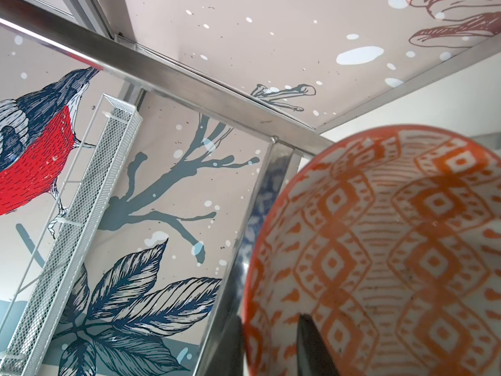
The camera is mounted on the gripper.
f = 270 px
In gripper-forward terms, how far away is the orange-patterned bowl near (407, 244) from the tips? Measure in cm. 4 cm
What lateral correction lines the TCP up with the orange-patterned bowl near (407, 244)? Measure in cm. right by 7 cm
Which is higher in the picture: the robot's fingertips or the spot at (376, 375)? the robot's fingertips
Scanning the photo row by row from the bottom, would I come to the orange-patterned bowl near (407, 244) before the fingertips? no
